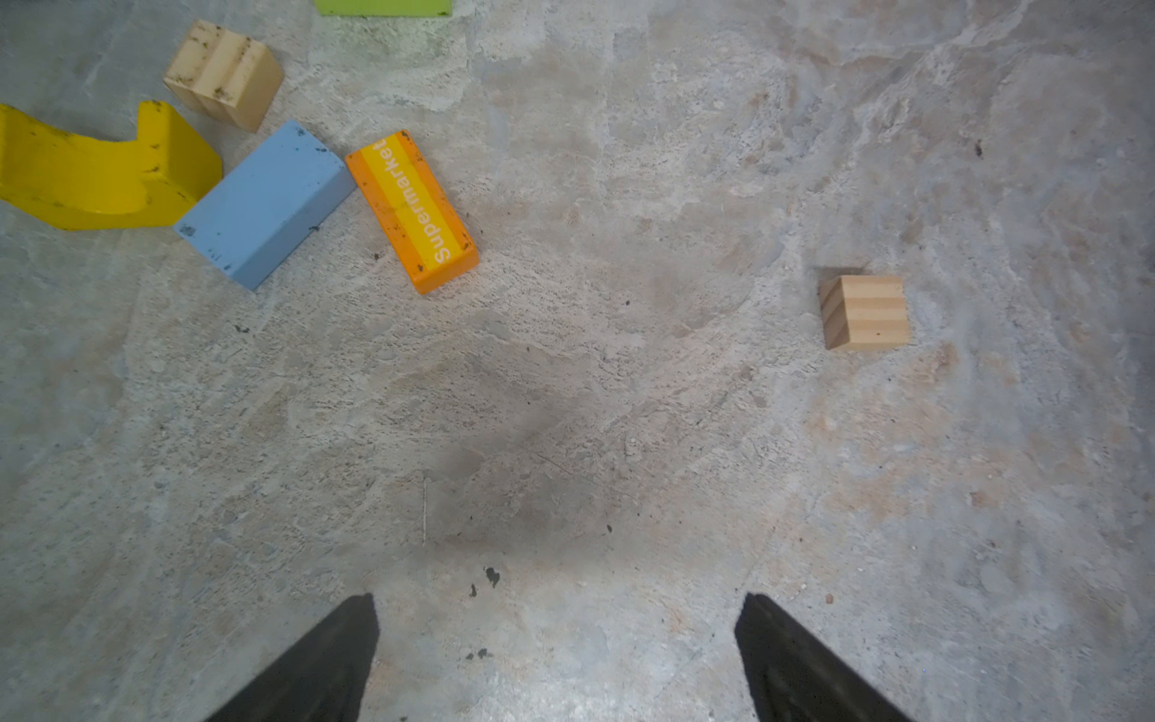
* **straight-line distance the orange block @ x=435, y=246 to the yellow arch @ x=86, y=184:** 13 cm
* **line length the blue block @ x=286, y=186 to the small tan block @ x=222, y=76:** 5 cm
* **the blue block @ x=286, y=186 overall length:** 6 cm
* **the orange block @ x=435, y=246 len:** 6 cm
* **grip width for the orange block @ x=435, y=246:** 3 cm
